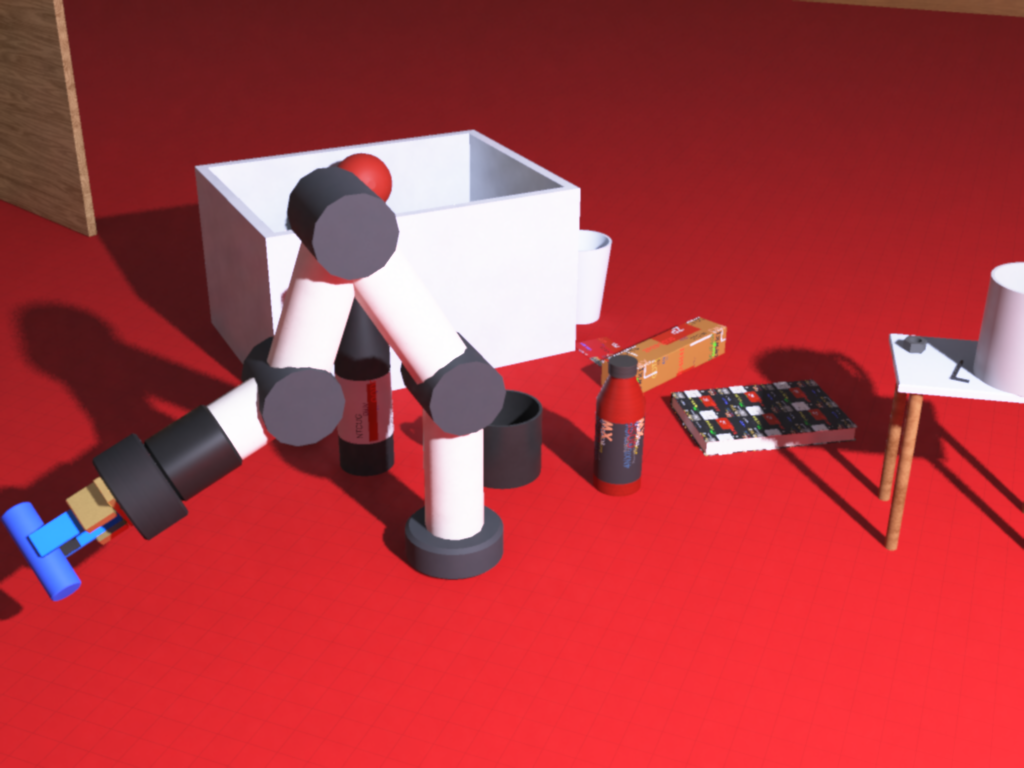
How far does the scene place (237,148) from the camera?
8.126 ft

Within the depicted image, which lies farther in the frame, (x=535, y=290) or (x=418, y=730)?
(x=535, y=290)

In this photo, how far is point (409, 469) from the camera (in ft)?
4.51

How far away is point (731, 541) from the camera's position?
125.3 centimetres

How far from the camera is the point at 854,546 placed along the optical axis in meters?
1.25

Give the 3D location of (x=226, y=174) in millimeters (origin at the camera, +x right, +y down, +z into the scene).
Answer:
(-370, -272, 1634)

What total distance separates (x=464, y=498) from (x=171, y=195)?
1.26 metres

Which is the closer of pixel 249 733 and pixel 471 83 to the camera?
pixel 249 733

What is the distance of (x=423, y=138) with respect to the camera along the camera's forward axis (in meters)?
1.75

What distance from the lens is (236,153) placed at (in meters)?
2.45

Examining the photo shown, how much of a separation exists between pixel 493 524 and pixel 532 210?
0.47 meters

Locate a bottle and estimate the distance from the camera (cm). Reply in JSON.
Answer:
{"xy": [619, 430], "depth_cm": 129.2}

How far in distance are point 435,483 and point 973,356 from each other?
0.53 metres

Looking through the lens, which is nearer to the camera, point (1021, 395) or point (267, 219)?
point (1021, 395)

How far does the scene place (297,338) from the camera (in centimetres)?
105.9

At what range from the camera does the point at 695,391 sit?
4.947 ft

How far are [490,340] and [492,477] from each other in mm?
293

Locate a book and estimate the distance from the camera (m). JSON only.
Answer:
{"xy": [761, 417], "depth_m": 1.450}

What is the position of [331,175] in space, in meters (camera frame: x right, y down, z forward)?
(-0.148, -0.171, 1.033)
